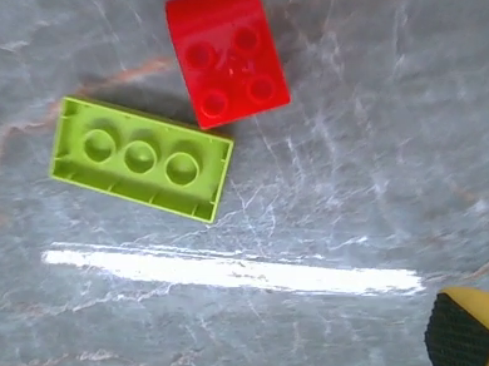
**Question:** Compute the depth of the lime green oblong brick at [143, 157] in camera coordinates.
[A] 8.4 cm [B] 18.0 cm
**Answer:** B

**Question:** Length of the lime green oblong brick at [143, 157] (longest side)?
[A] 3.0 cm [B] 6.4 cm [C] 28.3 cm [D] 13.4 cm
**Answer:** B

**Question:** Determine the distance from the lime green oblong brick at [143, 157] to the red square brick at [227, 65].
[A] 4.7 cm [B] 8.4 cm
**Answer:** A

**Question:** What's the grasp width for the lime green oblong brick at [143, 157]?
[A] 10.3 cm [B] 7.0 cm [C] 4.8 cm [D] 3.3 cm
**Answer:** D

